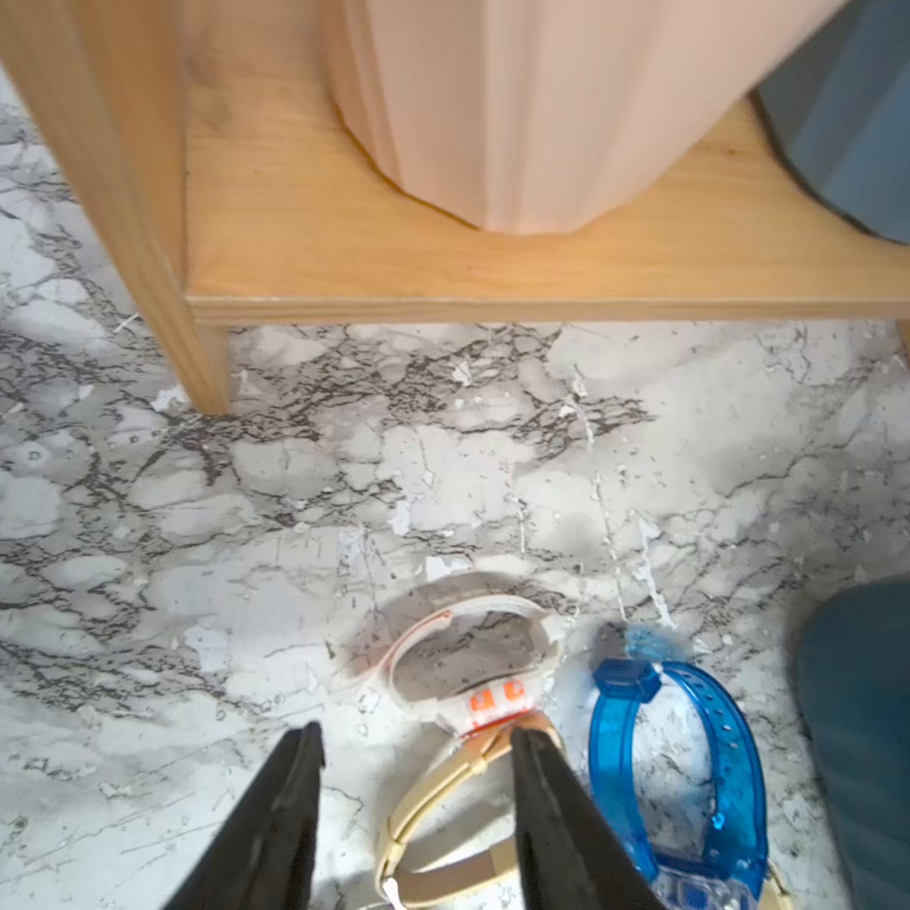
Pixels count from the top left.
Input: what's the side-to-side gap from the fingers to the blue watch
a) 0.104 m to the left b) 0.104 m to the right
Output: b
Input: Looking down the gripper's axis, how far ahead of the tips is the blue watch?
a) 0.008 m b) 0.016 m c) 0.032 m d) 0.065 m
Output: c
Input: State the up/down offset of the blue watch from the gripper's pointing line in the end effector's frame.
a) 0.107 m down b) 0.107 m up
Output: a
